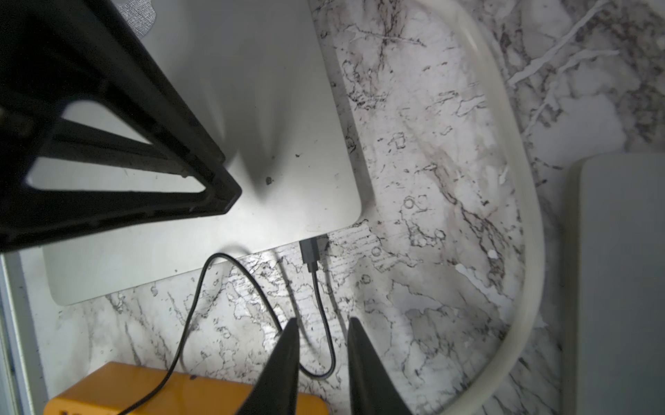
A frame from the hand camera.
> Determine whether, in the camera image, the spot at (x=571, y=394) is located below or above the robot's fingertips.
below
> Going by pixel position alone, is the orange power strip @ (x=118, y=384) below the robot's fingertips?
yes
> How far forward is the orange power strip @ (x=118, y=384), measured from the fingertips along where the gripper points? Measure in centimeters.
around 1.5 centimeters
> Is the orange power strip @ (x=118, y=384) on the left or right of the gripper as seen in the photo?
left
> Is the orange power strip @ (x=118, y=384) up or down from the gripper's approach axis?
down
